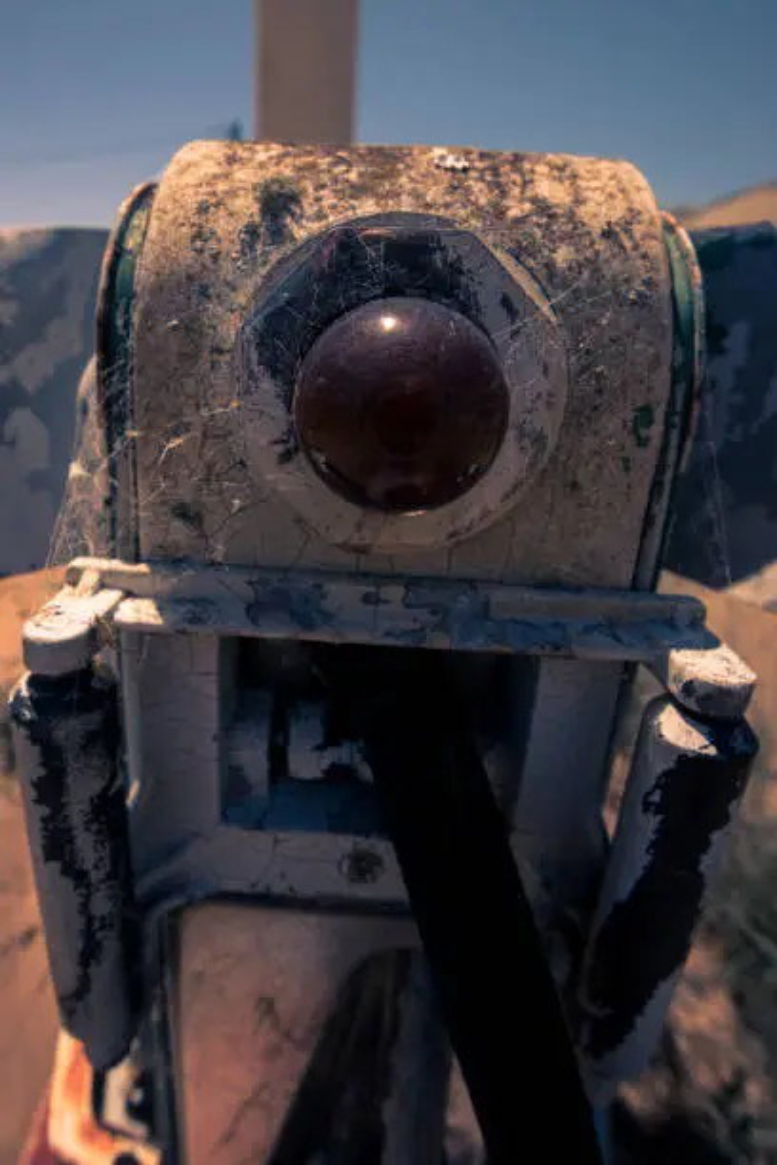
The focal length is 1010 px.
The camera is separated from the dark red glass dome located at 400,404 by 27.3 centimetres.
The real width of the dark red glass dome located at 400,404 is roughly 6.0 centimetres.
